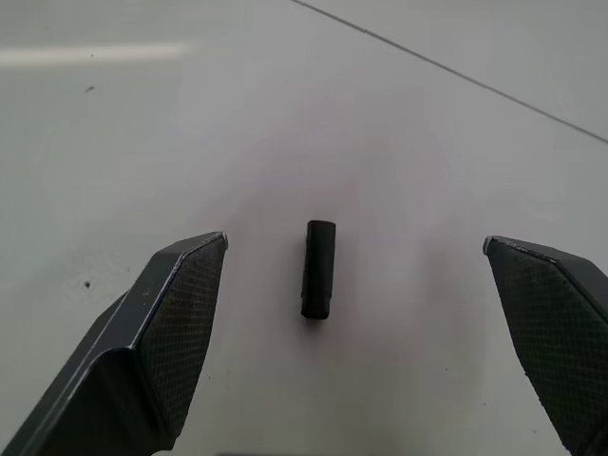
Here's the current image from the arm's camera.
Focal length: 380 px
**Question:** what depth is the cap at
**Answer:** Around 12.5 cm.

**Question:** Actual length of the cap, please.
**Answer:** 3.4 cm, roughly.

